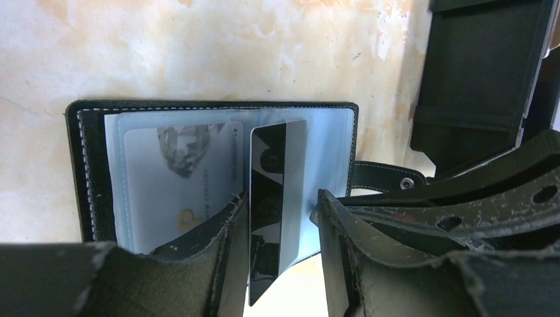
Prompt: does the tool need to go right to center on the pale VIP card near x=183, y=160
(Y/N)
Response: N.

